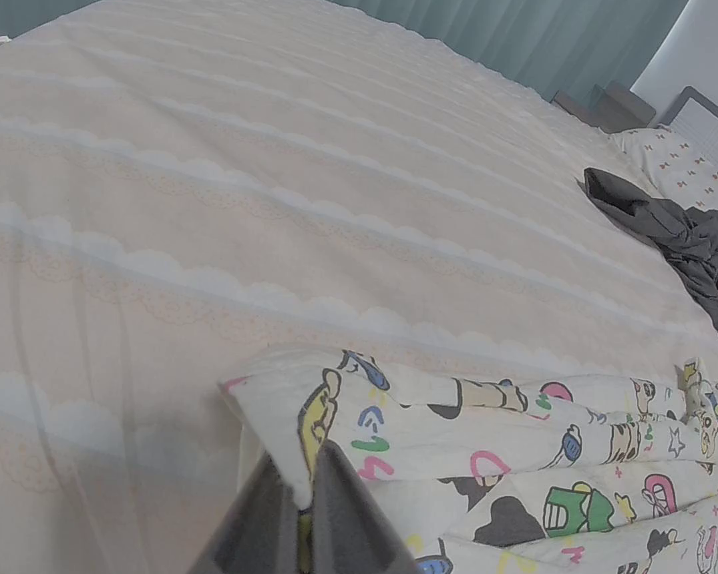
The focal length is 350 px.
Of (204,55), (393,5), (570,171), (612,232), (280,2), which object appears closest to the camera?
(204,55)

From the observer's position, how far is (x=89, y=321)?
111mm

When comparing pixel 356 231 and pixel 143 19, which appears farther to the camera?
pixel 143 19

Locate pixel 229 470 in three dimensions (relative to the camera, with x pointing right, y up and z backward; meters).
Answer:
(-0.042, -0.064, -0.106)

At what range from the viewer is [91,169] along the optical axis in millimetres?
155

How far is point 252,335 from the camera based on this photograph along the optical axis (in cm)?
14.2

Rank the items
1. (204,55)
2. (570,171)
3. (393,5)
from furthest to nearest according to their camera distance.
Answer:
1. (393,5)
2. (570,171)
3. (204,55)

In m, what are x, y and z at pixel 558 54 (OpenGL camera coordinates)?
(0.959, 1.034, -1.306)

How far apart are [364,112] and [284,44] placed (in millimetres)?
201

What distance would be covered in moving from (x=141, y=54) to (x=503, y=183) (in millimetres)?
410

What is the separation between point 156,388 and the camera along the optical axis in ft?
0.364

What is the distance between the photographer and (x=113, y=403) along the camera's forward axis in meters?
0.100

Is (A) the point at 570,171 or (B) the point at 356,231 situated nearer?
(B) the point at 356,231

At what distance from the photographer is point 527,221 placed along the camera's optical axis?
33.0cm

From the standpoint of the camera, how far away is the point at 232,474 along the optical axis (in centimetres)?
10.6

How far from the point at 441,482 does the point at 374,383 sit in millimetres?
40

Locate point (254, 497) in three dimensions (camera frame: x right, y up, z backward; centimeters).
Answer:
(-2.1, -4.5, -6.5)

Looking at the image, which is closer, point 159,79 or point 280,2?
point 159,79

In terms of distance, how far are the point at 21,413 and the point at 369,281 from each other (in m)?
0.169

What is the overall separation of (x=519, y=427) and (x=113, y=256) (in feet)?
0.616

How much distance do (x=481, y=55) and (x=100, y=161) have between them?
159.8cm

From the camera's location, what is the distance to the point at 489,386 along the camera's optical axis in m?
0.144

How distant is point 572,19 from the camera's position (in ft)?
3.813
